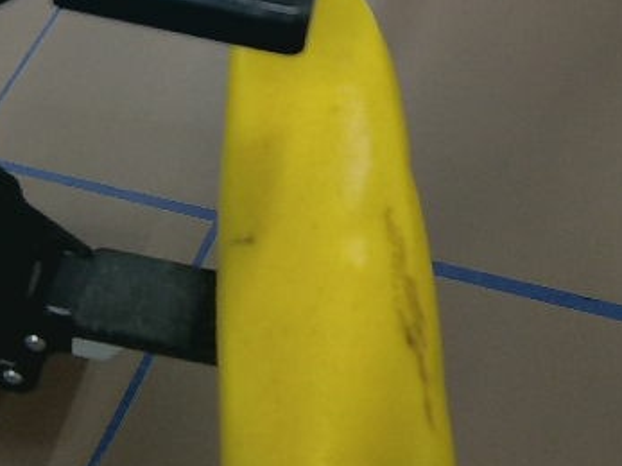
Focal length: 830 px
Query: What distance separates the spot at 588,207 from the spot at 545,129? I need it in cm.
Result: 7.1 cm
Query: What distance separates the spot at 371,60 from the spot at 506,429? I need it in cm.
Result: 39.3 cm
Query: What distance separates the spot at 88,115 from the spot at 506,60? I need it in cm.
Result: 44.0 cm
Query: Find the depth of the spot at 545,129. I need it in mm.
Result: 594 mm
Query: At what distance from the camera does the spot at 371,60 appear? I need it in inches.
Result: 6.4 in
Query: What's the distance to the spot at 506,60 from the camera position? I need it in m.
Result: 0.639 m
